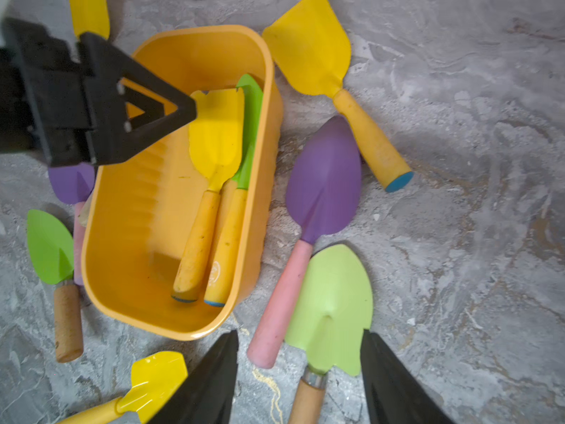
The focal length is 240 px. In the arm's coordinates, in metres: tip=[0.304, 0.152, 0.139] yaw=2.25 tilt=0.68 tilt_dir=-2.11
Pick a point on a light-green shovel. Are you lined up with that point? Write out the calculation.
Light-green shovel: pixel (330, 306)
Spot straight below the gripper: (340, 294)
Offset right in the image ≈ -0.009 m
Offset up in the image ≈ -0.011 m
Image right, in the arm's axes = (cos(yaw), sin(yaw)) = (cos(2.25), sin(2.25)) = (-0.628, 0.778)
Image up, in the arm's axes = (-sin(yaw), cos(yaw)) = (-0.778, -0.628)
Move = offset right * image right + offset up * image up = -0.009 * (-0.628, 0.778) + (-0.011) * (-0.778, -0.628) = (0.014, 0.000) m
Target = tip + move = (0.304, 0.152) + (0.014, 0.000) = (0.318, 0.152) m
Length of the move = sqrt(0.014^2 + 0.000^2) = 0.014 m
Lined up (within 0.02 m)? 0.014 < 0.02, so yes
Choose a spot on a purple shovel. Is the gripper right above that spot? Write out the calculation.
Purple shovel: pixel (325, 176)
Spot straight below the gripper: (340, 294)
Offset right in the image ≈ -0.011 m
Offset up in the image ≈ 0.100 m
Image right, in the arm's axes = (cos(yaw), sin(yaw)) = (cos(2.25), sin(2.25)) = (-0.628, 0.778)
Image up, in the arm's axes = (-sin(yaw), cos(yaw)) = (-0.778, -0.628)
Move = offset right * image right + offset up * image up = -0.011 * (-0.628, 0.778) + 0.100 * (-0.778, -0.628) = (-0.071, -0.071) m
Target = tip + move = (0.304, 0.152) + (-0.071, -0.071) = (0.233, 0.081) m
Length of the move = sqrt((-0.071)^2 + (-0.071)^2) = 0.100 m
Lined up (within 0.02 m)? 0.100 >= 0.02, so no
